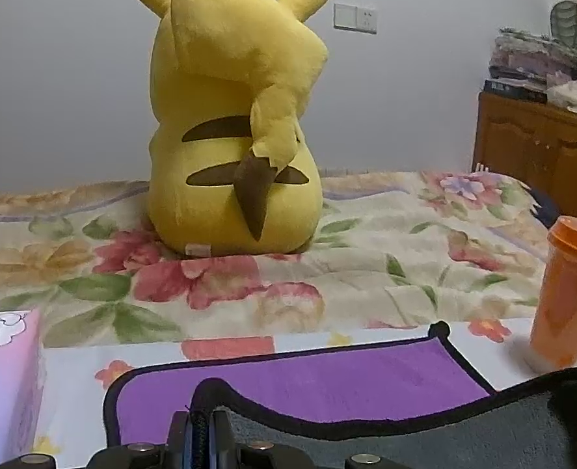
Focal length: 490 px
depth reading for the spot at pixel <155, 380> - 0.3 m
measured depth of the spot at pixel <516, 15> - 1.8 m
the spot at pixel <503, 185> camera distance - 1.0 m
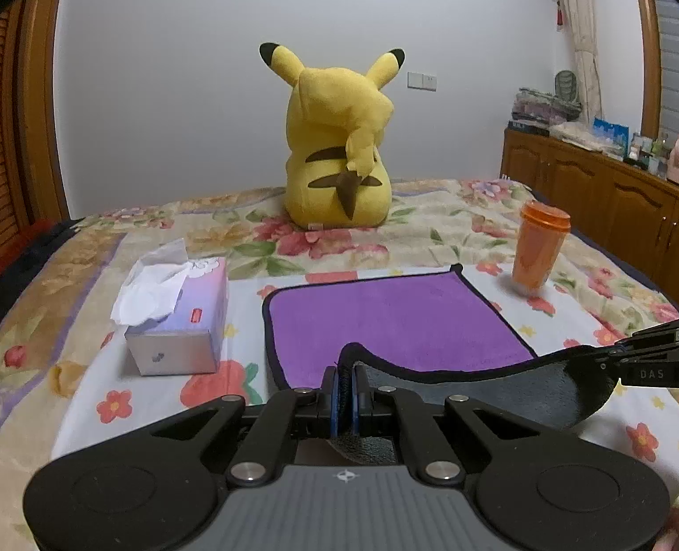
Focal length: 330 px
depth reading for the spot at pixel <301, 395> - 0.1 m
measured depth of the spot at pixel <554, 183> - 1.4 m
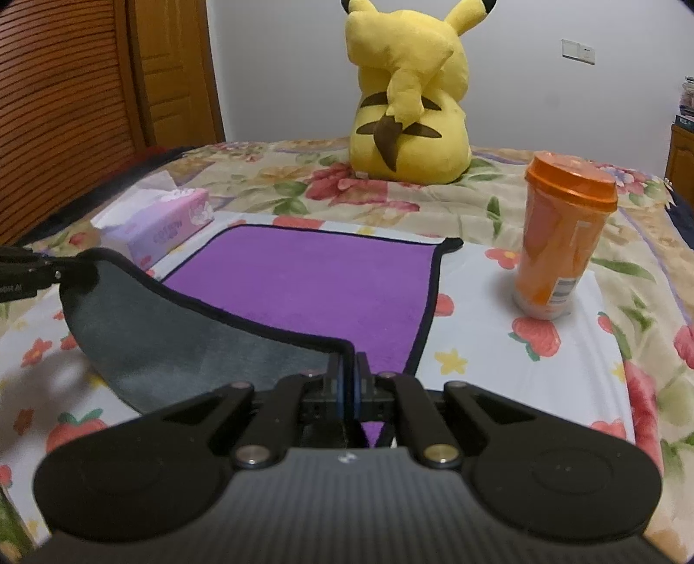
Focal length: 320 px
depth reading for the spot at pixel <490, 43> - 1.0 m
measured depth of the spot at pixel <283, 70> - 1.4 m
